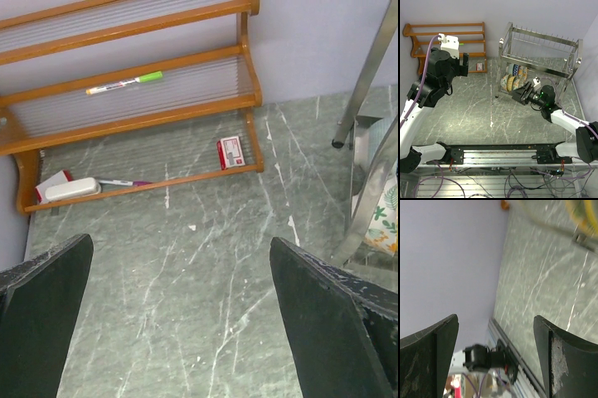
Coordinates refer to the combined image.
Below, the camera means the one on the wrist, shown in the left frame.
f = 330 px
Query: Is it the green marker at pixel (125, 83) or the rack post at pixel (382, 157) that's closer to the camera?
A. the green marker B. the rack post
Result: B
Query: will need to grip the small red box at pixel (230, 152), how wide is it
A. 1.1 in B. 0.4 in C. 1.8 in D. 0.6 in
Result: C
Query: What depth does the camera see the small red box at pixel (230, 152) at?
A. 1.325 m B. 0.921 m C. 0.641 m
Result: C
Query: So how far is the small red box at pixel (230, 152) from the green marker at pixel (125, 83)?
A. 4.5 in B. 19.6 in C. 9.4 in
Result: C
